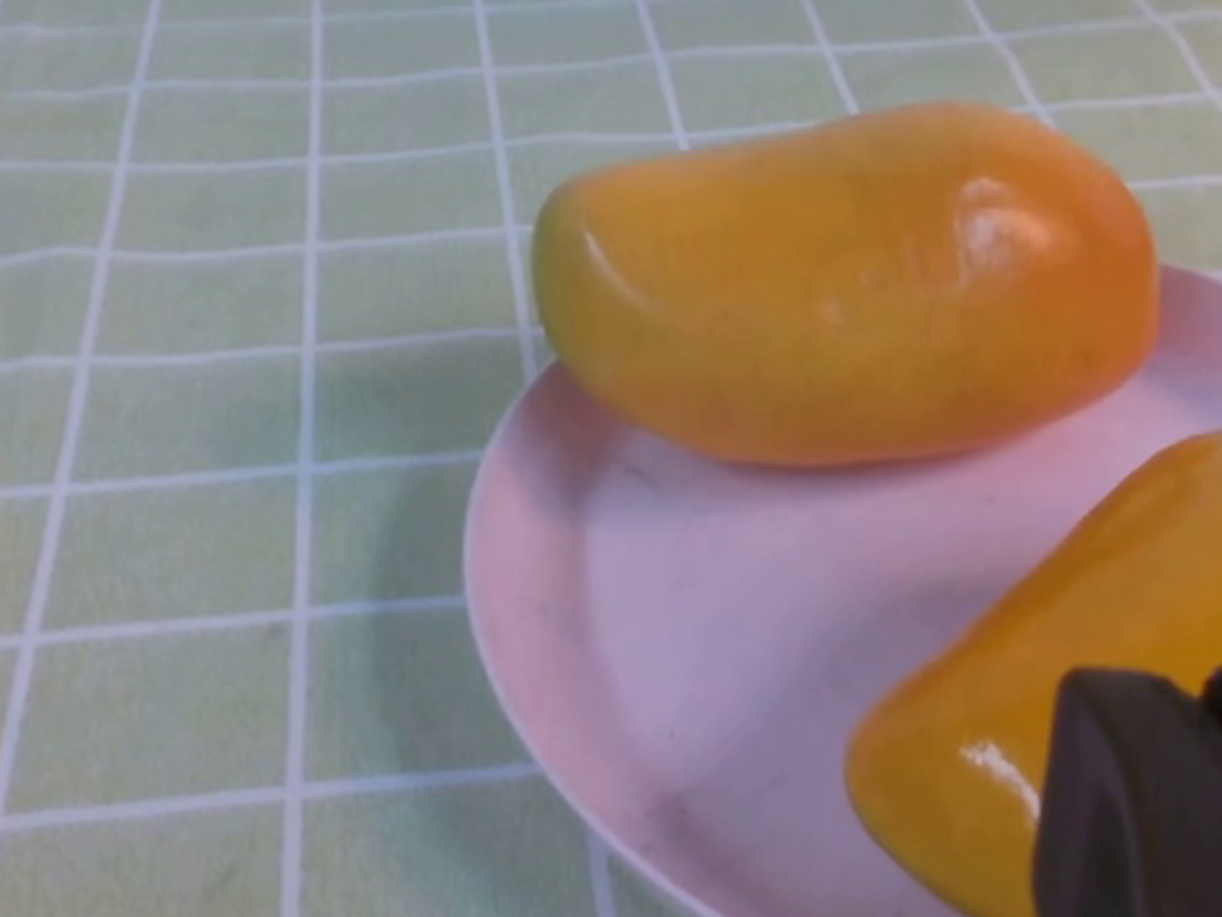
(1) To grasp the mango located at 928,277, what opening width is needed? Say it as you would aloud.
Solution: Six centimetres.
(2) how long is the mango located at 928,277
Say it as you would aloud.
Solution: Eleven centimetres.
(3) For the log: distance between the pink plate located at 693,621 and the mango located at 928,277? Say it as you would aloud.
Solution: Seven centimetres.
(4) What is the distance between the camera and the mango located at 928,277? Say it as you would aloud.
Solution: Twenty-seven centimetres.
